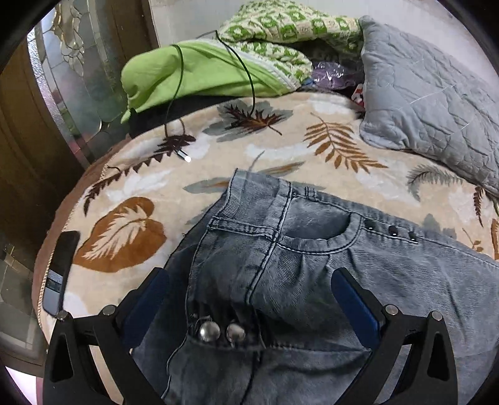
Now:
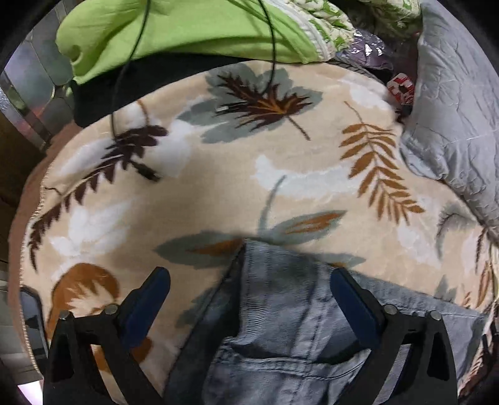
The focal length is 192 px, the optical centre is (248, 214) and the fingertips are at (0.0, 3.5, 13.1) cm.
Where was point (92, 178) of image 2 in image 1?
[146, 160]
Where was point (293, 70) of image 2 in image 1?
[273, 100]
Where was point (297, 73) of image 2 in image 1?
[276, 101]
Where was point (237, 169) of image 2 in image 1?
[235, 150]
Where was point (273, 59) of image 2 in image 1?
[252, 92]
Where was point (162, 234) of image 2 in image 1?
[188, 181]
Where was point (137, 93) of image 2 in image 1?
[178, 115]
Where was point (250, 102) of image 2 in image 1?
[244, 120]
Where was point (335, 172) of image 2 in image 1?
[298, 146]
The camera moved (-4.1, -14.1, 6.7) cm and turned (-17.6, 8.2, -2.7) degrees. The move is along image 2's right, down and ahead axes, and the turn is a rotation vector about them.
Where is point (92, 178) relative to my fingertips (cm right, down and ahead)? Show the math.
In image 1: (146, 160)
Lens distortion: too large to triangulate
Estimated depth ≈ 14.8 cm
Right of the camera ≈ -16.2 cm
Down from the camera ≈ -3.7 cm
From the fingertips = (right, down, depth) - fingertips = (-16.2, -3.7, 14.8) - (0.0, 3.5, 13.1) = (-16.2, -7.2, 1.7) cm
Is that point where the fingertips would close? no
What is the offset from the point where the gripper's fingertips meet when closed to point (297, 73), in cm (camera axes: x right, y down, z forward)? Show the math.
In image 1: (276, 101)
Lens distortion: too large to triangulate
Estimated depth ≈ 20.6 cm
Right of the camera ≈ 6.8 cm
Down from the camera ≈ -19.6 cm
From the fingertips = (right, down, depth) - fingertips = (6.8, -19.6, 20.6) - (0.0, 3.5, 13.1) = (6.8, -23.1, 7.5) cm
Is that point where the fingertips would close? no
